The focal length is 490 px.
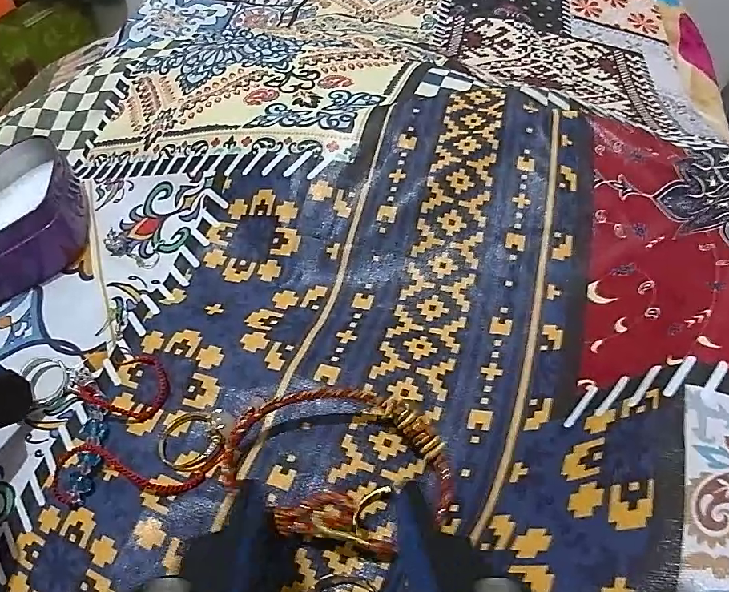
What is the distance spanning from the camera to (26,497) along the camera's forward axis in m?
0.12

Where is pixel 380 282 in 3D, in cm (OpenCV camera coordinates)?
(0.6, -0.5, 18.1)

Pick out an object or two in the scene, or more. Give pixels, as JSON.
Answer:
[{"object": "braided bracelet", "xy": [330, 515]}]

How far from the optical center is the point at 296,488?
5.07 inches

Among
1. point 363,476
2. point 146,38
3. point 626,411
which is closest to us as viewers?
point 626,411

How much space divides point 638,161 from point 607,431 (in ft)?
0.45

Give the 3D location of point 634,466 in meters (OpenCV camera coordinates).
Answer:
(0.062, 0.035, 0.094)

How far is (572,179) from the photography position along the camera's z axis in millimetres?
185

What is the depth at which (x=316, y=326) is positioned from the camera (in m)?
0.17

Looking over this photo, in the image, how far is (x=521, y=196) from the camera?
185 mm

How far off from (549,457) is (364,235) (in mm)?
106

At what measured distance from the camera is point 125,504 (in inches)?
4.87

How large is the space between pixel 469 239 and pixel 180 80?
0.647ft

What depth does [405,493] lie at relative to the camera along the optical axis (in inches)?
4.31

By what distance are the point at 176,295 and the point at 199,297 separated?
1.1cm

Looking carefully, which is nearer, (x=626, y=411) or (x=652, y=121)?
(x=626, y=411)

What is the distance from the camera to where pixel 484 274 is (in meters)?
0.18

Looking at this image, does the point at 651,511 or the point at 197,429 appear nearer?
the point at 651,511
